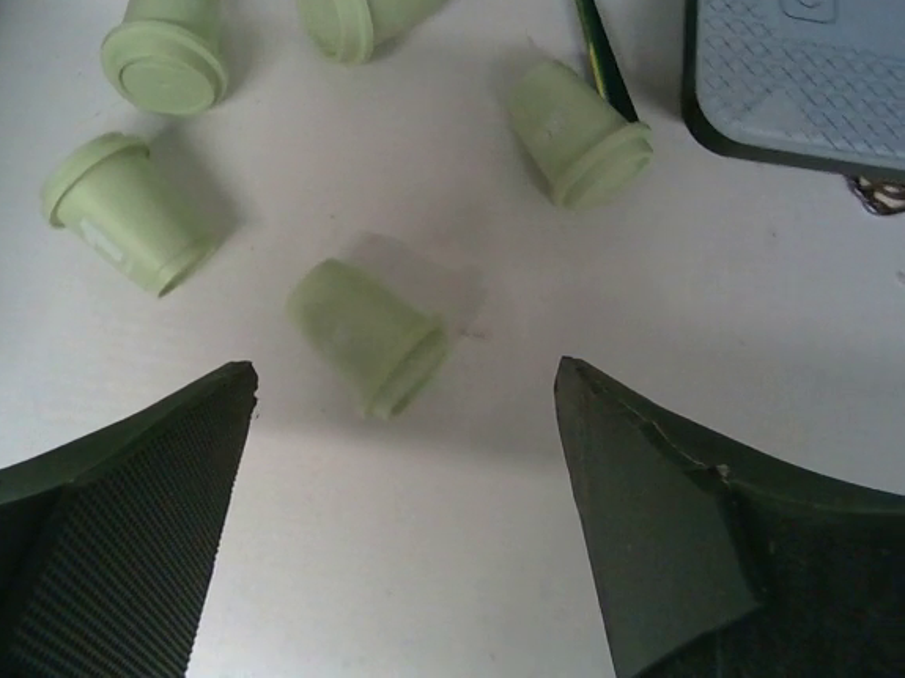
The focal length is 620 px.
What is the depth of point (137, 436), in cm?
9.7
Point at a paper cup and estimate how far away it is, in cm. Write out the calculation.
Location: (106, 194)
Opposite edges: (96, 249), (165, 180)
Span in the image = sqrt((165 - 96)^2 + (249 - 180)^2) = 98 px
Physical span: about 2.7 cm
Distance from the camera = focal length * physical span / span in the image = 620 * 2.7 / 98 = 17.1 cm
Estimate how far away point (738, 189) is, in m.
0.217
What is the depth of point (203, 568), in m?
0.116
